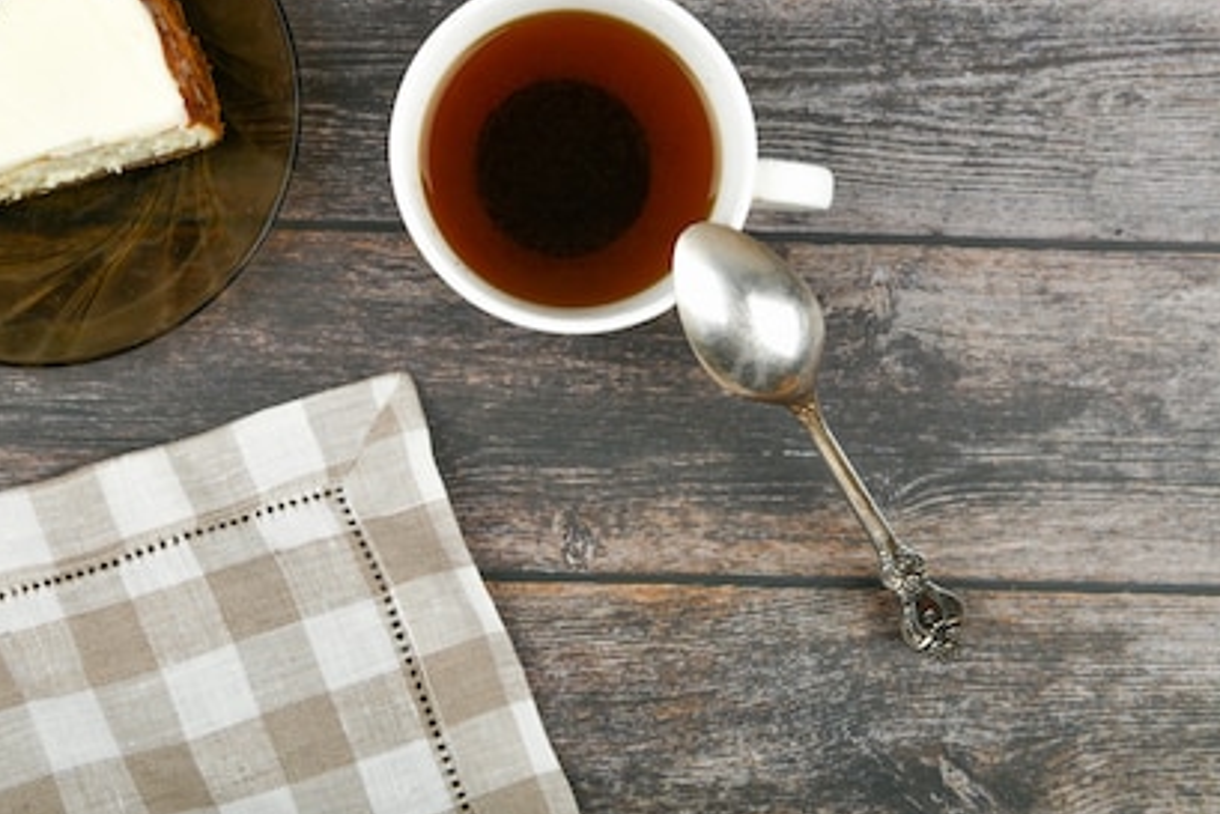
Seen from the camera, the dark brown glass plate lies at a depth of 25 inches.
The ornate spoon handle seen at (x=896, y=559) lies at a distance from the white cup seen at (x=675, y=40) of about 6 inches.
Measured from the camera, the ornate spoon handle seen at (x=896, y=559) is 25 inches away.
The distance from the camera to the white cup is 24 inches.
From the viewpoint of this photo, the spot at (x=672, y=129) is 24 inches away.
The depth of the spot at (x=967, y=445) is 26 inches.
